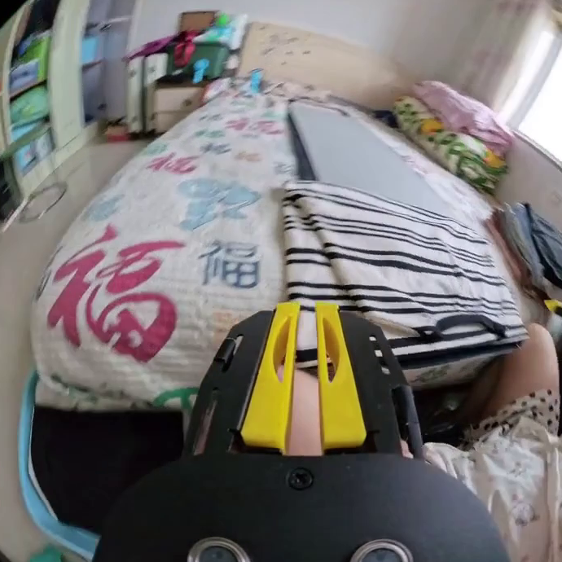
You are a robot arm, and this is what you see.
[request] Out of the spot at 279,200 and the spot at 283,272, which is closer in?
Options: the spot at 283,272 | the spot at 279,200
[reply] the spot at 283,272
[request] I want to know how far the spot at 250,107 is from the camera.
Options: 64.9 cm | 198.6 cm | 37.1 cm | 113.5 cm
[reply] 113.5 cm
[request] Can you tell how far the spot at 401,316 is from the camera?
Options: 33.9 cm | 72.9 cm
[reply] 33.9 cm
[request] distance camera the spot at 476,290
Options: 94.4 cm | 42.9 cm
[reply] 42.9 cm
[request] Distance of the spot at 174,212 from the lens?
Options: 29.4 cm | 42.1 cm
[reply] 42.1 cm
